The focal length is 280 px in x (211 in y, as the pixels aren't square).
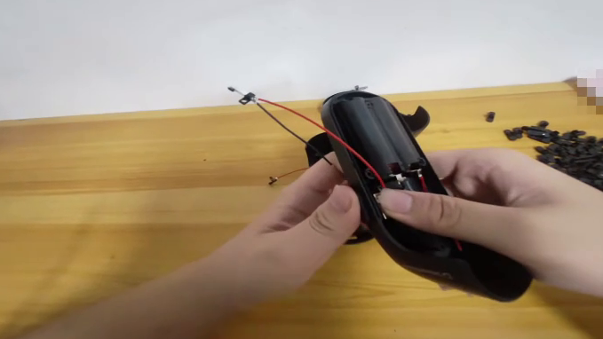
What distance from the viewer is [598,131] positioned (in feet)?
0.959

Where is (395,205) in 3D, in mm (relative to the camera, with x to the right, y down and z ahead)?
(44, 21, 133)

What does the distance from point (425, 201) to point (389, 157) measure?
1.32 inches

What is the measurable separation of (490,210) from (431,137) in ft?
0.768

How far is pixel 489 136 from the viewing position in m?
0.313

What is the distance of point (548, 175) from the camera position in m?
0.127

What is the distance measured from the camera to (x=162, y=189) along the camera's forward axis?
0.332 meters

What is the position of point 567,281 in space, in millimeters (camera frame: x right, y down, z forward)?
(98, 54, 109)

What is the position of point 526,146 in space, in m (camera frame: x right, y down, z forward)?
(0.241, -0.032, 0.295)

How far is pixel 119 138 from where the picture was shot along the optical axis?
0.400 metres

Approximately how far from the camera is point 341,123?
0.481 ft

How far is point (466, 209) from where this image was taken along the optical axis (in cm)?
12.0

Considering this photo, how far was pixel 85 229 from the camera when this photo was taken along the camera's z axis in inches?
12.53

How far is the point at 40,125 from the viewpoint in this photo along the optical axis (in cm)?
44.6
